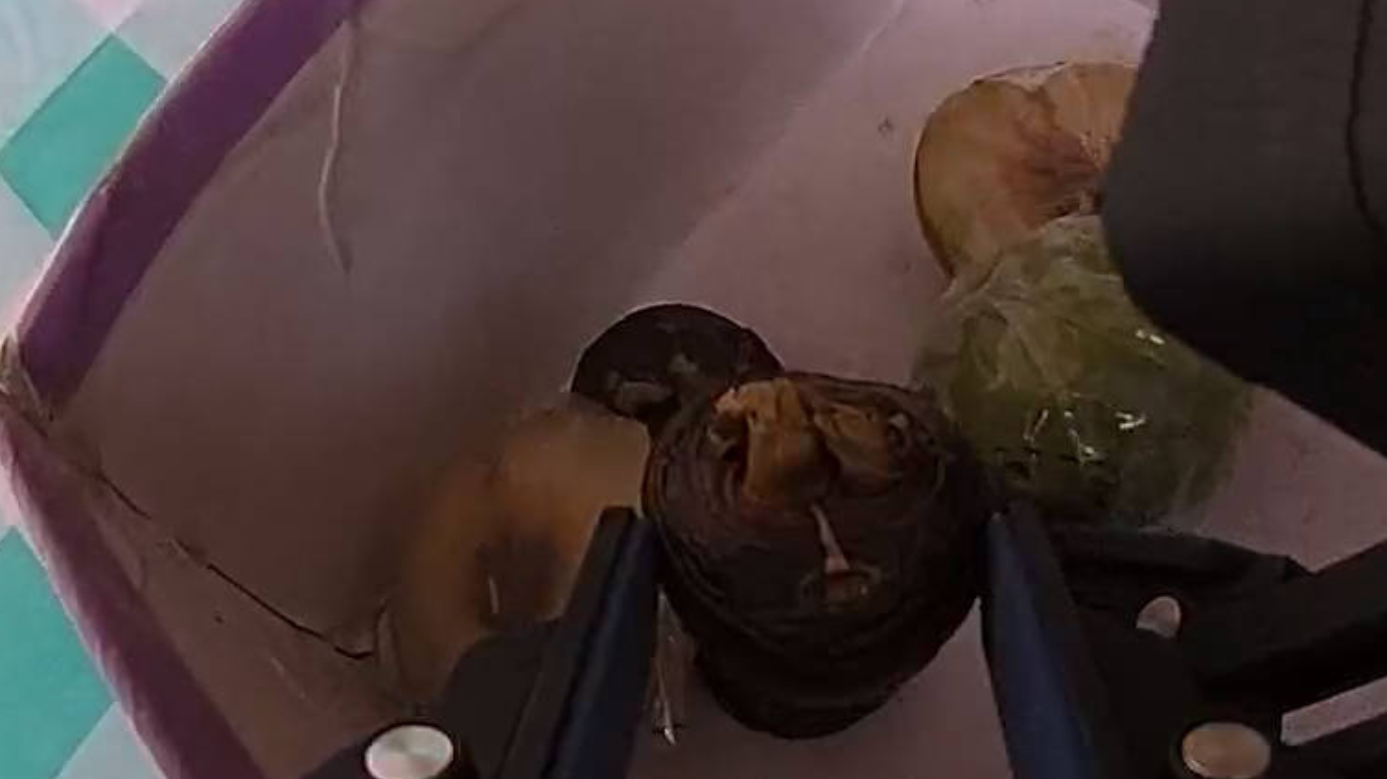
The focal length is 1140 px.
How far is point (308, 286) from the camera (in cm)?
15.7
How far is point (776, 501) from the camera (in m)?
0.115
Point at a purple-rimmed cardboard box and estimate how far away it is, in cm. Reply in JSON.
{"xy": [640, 35], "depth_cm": 20.8}
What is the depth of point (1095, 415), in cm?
17.1
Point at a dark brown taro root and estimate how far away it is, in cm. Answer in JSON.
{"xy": [824, 511], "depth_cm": 11.4}
